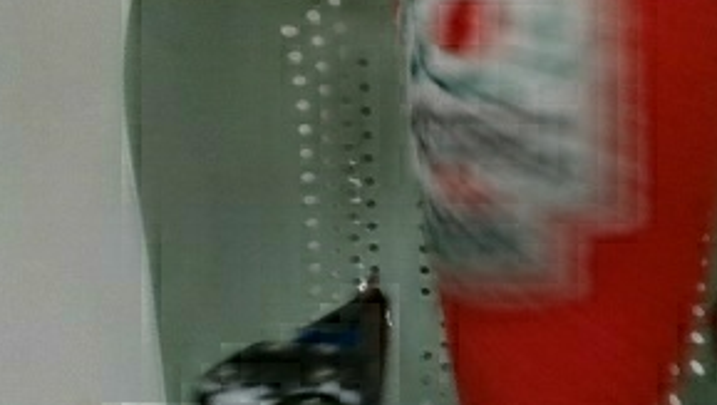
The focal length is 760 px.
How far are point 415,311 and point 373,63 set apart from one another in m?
0.080

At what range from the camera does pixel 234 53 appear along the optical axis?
0.242 m

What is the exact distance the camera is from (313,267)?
24.7 centimetres

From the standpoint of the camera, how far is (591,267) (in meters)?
0.153

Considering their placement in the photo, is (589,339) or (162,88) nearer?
(589,339)

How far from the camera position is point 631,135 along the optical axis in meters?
0.147

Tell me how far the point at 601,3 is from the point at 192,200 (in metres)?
0.152

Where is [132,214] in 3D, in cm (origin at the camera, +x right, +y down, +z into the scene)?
(-7.4, 0.4, 25.8)

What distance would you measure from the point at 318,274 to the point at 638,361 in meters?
0.115

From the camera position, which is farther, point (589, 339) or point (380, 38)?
point (380, 38)

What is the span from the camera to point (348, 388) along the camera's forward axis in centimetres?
11.4

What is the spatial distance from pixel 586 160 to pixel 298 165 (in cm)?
11.6

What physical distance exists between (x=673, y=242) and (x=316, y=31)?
0.433 ft

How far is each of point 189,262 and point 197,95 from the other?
5.5 centimetres

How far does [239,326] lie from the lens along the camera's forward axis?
0.254 meters

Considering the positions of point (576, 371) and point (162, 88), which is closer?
point (576, 371)

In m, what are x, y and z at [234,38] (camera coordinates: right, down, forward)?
(-0.039, -0.051, 0.241)

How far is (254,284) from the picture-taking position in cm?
25.2

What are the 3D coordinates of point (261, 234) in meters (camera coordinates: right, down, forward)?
(-0.031, 0.010, 0.249)

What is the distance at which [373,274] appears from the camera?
24.5cm

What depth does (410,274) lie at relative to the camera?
24.3cm
